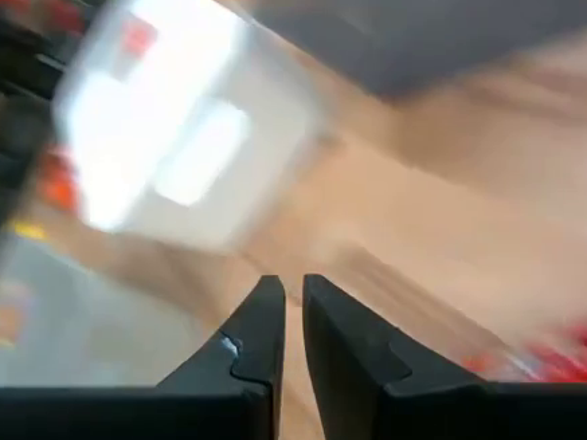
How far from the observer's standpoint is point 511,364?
0.457 feet

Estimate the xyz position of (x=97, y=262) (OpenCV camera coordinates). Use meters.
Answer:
(-0.135, 0.029, 0.292)

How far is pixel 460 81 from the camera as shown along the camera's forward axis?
6.95 inches

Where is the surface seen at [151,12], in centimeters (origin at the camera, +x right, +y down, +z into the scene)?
(-9.8, -14.3, 29.5)

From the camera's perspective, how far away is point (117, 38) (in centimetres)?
32.1

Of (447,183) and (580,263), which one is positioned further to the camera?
(447,183)

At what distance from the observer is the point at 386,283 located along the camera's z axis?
6.70 inches

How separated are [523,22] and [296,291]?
0.14 metres

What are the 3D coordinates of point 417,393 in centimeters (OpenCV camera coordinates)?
(1.6, 2.2, 5.7)

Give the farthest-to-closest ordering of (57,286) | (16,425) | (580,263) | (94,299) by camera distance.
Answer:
(57,286) → (94,299) → (580,263) → (16,425)

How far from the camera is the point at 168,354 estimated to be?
0.741 feet

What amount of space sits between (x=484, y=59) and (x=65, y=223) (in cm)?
31.1

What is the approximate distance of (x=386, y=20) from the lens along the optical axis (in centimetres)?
20.5

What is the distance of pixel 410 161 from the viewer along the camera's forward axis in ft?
0.59

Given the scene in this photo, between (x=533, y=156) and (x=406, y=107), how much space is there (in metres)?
0.05

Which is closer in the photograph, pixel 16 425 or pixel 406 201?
pixel 16 425

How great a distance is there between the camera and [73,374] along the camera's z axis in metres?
0.27

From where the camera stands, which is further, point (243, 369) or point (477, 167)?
point (477, 167)

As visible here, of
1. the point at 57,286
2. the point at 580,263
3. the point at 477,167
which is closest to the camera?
the point at 580,263

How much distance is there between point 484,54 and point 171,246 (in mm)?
181

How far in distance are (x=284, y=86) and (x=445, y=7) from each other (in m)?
0.08

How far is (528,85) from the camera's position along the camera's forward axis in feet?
0.53

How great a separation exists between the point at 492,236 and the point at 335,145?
80 millimetres
